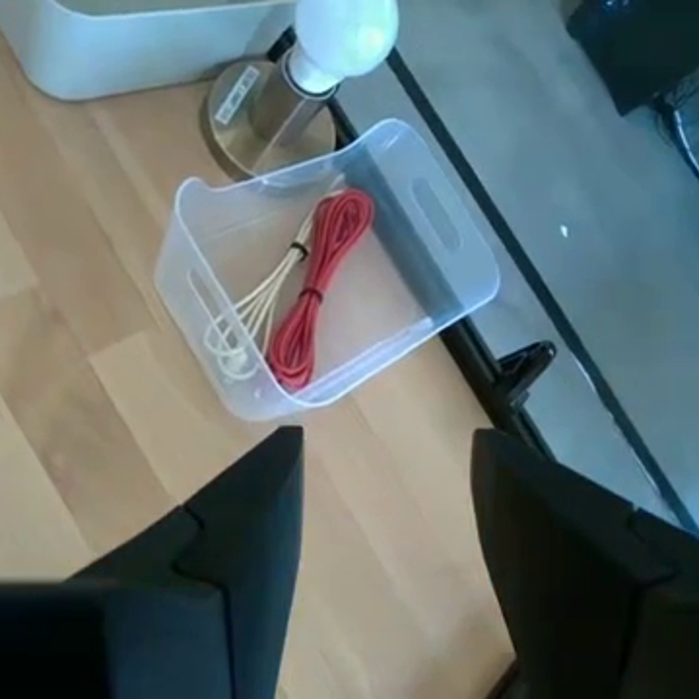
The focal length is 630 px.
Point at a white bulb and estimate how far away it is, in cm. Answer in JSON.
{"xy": [344, 28], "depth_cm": 34.2}
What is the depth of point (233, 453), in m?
0.38
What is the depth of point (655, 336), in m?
2.21
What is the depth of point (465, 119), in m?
2.09
